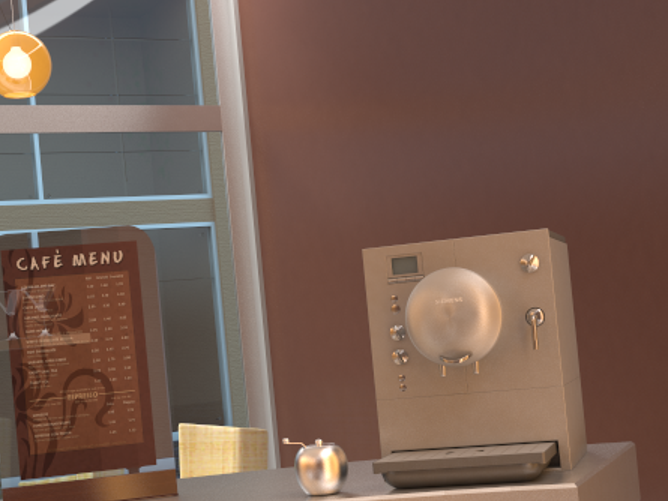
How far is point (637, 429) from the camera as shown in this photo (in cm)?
451

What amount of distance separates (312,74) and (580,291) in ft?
7.75

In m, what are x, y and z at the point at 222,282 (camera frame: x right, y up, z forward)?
(-0.61, -0.18, 7.27)

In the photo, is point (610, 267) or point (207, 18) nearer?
point (610, 267)

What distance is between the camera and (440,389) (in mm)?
1907

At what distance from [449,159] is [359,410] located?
57.7 inches

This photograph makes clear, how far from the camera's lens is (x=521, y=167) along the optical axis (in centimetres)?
512

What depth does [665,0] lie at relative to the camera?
165 inches

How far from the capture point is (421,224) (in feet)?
19.2

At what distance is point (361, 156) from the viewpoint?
20.7ft

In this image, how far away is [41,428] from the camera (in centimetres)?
196

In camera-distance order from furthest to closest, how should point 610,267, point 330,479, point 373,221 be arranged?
point 373,221
point 610,267
point 330,479

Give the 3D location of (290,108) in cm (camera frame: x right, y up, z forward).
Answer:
(-23, 73, 691)

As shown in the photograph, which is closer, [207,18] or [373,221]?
[373,221]

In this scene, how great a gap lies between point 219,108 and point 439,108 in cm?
200

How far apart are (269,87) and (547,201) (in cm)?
252

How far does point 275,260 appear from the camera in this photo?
7153 mm

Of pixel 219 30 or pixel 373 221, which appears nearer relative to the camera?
pixel 373 221

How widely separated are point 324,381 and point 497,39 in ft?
7.29

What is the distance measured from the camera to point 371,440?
6359 mm

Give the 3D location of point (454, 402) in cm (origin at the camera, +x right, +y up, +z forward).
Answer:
(17, -22, 190)

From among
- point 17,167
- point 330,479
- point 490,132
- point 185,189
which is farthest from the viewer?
point 185,189

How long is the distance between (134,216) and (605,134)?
10.4ft
